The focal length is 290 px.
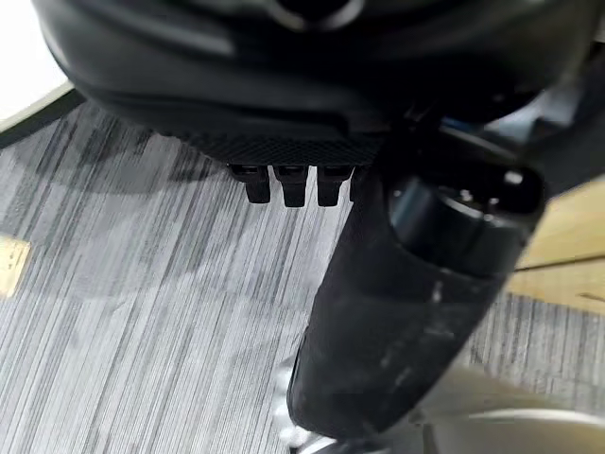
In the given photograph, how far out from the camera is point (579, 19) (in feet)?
0.133

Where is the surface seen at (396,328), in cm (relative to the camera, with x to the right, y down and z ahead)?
(1.7, 1.9, 6.1)

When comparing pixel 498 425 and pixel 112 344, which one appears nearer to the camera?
pixel 498 425

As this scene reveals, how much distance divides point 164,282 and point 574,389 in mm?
878

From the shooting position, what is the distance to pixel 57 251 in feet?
2.016

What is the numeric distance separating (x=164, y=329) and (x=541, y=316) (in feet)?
2.603

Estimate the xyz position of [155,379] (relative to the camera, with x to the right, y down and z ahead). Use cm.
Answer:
(-32.1, 27.6, 56.7)

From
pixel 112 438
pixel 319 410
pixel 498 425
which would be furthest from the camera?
pixel 112 438

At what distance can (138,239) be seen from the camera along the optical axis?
0.623m

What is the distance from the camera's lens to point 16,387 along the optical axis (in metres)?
0.558

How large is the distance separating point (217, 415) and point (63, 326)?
36.6 centimetres

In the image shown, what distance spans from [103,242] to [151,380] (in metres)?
0.308

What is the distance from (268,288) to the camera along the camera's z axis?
1.993 ft

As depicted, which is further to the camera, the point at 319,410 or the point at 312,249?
the point at 312,249

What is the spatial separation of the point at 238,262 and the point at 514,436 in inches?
21.66

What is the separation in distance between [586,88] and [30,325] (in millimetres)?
860

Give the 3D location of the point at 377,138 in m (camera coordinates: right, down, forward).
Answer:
(0.014, -0.023, 0.065)

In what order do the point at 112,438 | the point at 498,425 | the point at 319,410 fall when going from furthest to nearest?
1. the point at 112,438
2. the point at 498,425
3. the point at 319,410

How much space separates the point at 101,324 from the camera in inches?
23.06

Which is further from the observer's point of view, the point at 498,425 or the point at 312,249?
the point at 312,249

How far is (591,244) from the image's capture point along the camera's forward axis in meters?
0.249

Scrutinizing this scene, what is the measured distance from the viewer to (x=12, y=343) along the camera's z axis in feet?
1.884

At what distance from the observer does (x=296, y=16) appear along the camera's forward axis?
41mm
